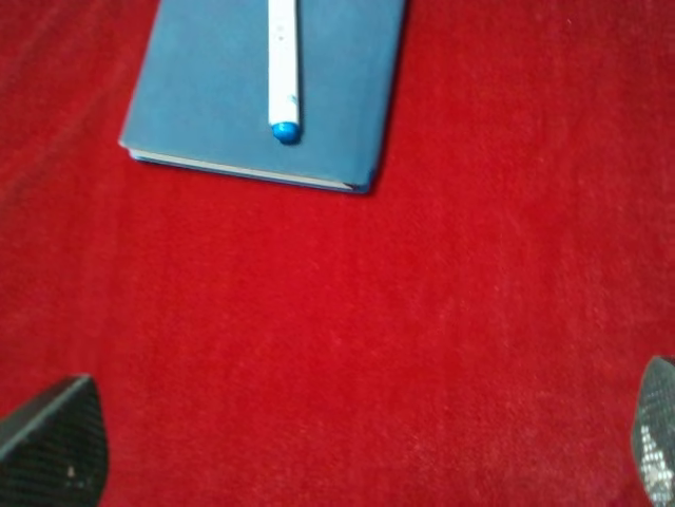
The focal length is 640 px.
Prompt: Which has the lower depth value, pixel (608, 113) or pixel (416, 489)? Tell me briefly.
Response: pixel (416, 489)

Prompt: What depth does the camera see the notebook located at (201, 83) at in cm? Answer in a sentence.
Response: It's 39.0 centimeters away.

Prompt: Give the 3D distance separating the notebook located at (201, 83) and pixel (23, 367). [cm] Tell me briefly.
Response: Roughly 19.2 centimeters in a straight line.

